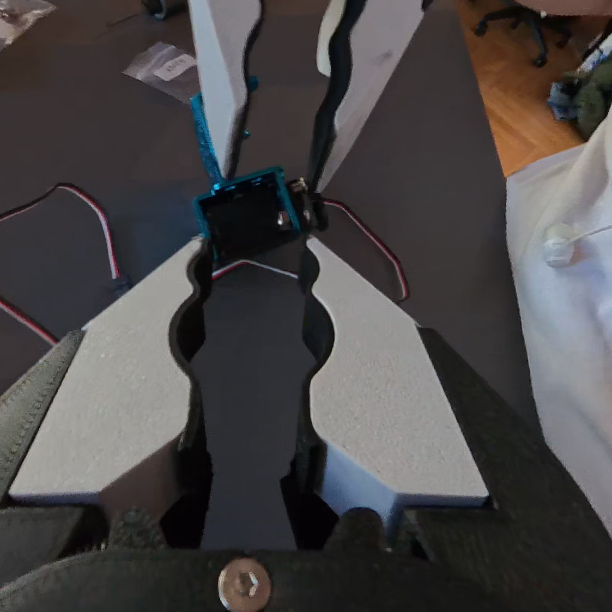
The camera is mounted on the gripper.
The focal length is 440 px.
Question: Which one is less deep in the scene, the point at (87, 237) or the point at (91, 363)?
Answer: the point at (91, 363)

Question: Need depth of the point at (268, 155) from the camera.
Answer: about 235mm

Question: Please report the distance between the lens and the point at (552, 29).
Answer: about 2782mm

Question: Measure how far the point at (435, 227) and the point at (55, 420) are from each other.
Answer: about 224mm

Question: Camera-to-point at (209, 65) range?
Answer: about 129mm

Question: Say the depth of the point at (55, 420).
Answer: about 71mm

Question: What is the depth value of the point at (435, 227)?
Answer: about 253mm

